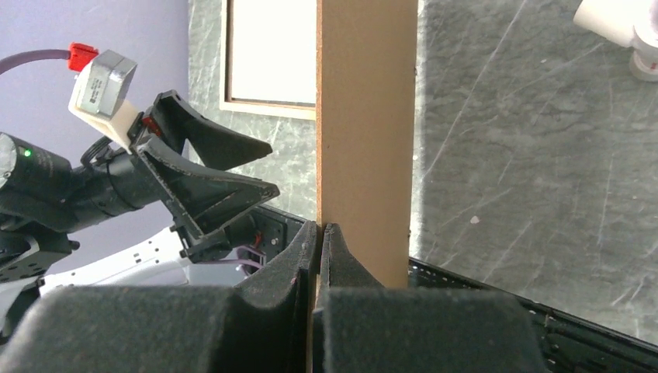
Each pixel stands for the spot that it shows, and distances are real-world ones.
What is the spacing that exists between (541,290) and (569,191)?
0.109 metres

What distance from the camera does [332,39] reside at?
133 mm

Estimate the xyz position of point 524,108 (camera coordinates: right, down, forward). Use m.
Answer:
(0.198, -0.080, 0.351)

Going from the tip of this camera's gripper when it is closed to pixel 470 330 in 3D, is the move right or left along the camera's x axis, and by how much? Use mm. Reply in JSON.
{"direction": "right", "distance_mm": 18}

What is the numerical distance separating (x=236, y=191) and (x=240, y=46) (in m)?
0.444

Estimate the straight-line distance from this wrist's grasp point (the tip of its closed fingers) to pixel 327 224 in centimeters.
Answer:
1.5

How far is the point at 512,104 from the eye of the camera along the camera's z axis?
35.7 centimetres

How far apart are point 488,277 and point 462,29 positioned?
0.937 ft

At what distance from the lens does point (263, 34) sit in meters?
0.596

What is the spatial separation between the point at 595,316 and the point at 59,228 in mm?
507

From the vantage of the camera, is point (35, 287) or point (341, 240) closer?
point (341, 240)

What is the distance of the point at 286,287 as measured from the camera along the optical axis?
7.5 cm

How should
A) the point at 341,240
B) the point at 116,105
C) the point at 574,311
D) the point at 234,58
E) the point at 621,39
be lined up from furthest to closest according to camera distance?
the point at 234,58 → the point at 574,311 → the point at 116,105 → the point at 621,39 → the point at 341,240

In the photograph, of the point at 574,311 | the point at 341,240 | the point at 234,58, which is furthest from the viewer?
the point at 234,58

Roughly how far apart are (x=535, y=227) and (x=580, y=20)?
235 millimetres

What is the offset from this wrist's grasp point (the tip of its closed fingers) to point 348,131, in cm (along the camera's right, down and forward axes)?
(1.2, -4.3, 0.6)

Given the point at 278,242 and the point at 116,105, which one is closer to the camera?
the point at 116,105

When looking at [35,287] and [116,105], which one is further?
[35,287]

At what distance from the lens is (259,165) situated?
2.116 feet

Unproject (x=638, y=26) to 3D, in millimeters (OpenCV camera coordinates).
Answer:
(147, -77, 162)

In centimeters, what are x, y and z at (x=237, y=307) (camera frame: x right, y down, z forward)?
(-1.1, 1.3, 3.7)

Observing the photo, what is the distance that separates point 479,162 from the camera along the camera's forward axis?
15.10 inches

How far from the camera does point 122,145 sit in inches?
10.78

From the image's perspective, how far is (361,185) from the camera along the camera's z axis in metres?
0.180

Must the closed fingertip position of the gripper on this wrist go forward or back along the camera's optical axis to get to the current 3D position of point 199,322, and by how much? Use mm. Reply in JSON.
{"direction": "back", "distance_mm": 118}

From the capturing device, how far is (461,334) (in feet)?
0.099

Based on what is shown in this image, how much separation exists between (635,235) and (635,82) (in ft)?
0.449
